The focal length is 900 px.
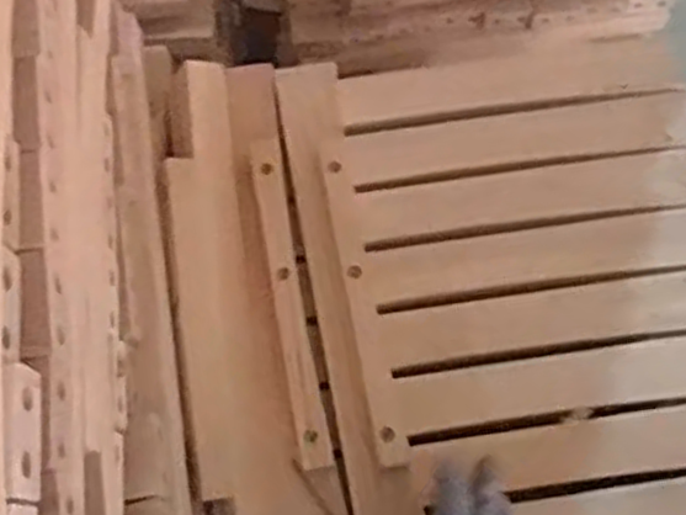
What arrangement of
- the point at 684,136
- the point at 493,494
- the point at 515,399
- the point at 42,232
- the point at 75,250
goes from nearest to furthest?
the point at 42,232, the point at 75,250, the point at 493,494, the point at 515,399, the point at 684,136

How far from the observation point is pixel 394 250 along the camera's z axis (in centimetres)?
63.8

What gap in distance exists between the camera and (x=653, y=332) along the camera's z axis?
25.29 inches

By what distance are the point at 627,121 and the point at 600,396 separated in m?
0.213

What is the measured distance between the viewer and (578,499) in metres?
0.598

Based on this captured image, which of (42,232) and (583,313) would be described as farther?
(583,313)

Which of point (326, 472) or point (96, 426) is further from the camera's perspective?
point (326, 472)

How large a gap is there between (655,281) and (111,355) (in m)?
0.387

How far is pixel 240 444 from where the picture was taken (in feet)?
1.903

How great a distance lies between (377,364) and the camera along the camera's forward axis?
605 mm

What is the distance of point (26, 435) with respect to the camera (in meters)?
0.327

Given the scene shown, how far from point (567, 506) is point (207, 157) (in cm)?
34.0

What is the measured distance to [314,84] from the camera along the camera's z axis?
2.225 feet

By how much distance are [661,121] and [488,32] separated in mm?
274

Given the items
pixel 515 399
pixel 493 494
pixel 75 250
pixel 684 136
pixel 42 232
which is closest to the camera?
pixel 42 232

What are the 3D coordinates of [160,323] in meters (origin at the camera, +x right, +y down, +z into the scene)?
(-0.116, 0.042, 0.574)

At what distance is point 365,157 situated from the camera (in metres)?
0.664

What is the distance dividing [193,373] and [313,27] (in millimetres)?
401

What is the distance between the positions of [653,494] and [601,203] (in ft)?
0.682

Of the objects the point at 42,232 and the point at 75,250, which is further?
the point at 75,250

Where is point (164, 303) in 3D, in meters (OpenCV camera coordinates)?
(-0.116, 0.030, 0.583)

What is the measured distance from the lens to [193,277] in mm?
609

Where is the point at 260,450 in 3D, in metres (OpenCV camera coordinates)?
(-0.053, 0.125, 0.581)
